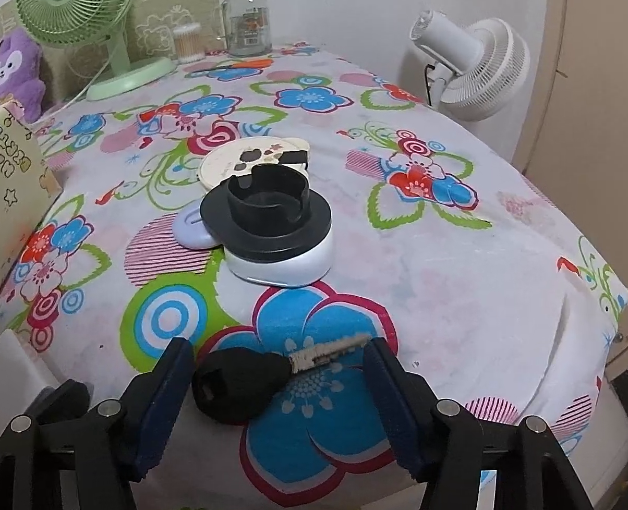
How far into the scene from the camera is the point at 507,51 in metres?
0.471

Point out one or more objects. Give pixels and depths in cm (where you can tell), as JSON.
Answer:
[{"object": "floral tablecloth", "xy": [463, 270], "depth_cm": 15.4}, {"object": "black ashtray", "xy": [268, 213], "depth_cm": 13.0}, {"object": "cream round disc", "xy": [239, 161], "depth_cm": 20.7}, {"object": "white fan", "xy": [479, 62], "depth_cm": 54.3}, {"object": "purple plush toy", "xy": [15, 72]}, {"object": "black-headed key", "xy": [250, 377], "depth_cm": 11.3}]

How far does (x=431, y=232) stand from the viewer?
0.172 m

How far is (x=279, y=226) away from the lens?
134mm

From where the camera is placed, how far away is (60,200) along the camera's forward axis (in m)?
0.201

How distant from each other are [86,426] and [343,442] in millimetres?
84

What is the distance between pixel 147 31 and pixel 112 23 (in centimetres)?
19.7

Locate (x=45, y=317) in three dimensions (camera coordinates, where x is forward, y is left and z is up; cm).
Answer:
(12.8, 14.7, -3.4)

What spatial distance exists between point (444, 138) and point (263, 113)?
169 mm

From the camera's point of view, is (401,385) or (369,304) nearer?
(401,385)

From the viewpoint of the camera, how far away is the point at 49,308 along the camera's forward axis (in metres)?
0.133

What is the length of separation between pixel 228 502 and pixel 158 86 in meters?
0.500

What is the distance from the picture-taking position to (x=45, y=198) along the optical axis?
18.7 cm

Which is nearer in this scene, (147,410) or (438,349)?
(147,410)

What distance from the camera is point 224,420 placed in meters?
0.103

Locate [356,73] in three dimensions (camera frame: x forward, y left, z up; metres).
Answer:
(0.386, -0.064, 0.246)

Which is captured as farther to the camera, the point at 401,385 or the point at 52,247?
the point at 52,247

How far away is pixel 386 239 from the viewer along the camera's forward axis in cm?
16.9
